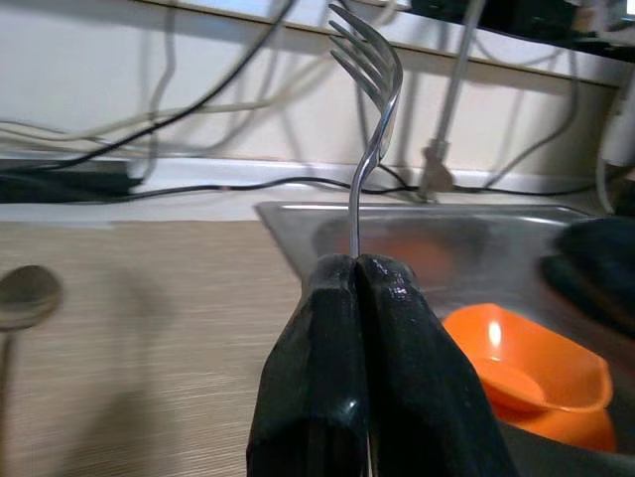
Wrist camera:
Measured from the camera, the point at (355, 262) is 10 centimetres away.
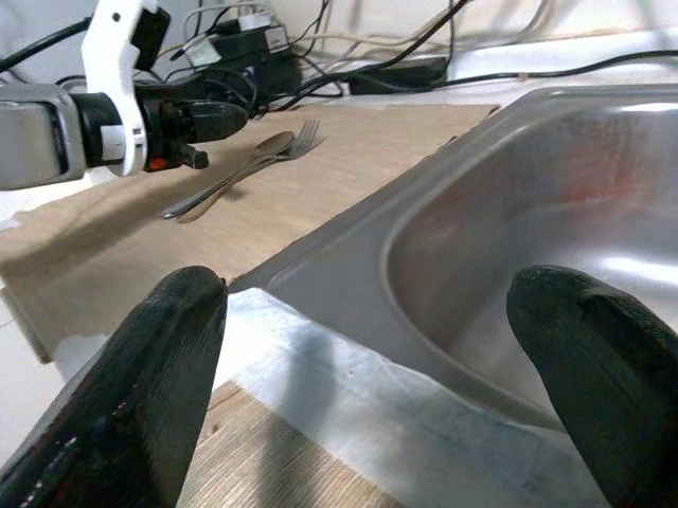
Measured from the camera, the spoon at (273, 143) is 44 centimetres away.
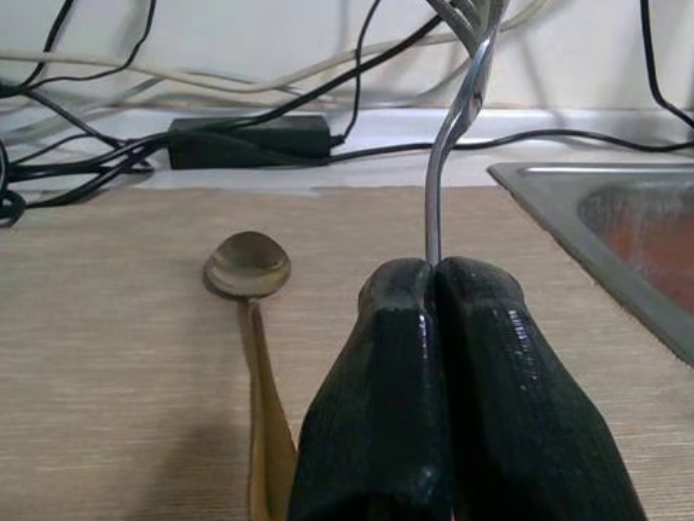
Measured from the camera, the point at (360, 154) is 50 centimetres away.
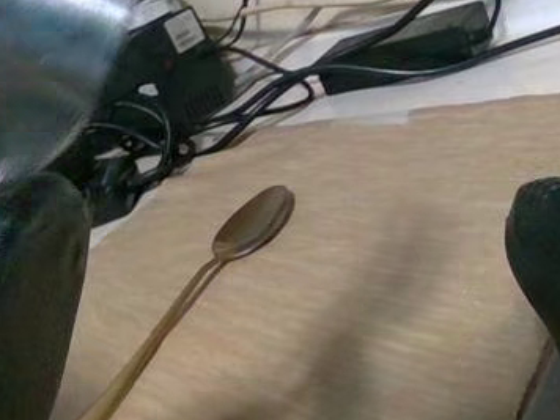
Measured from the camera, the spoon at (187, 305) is 32 centimetres away.
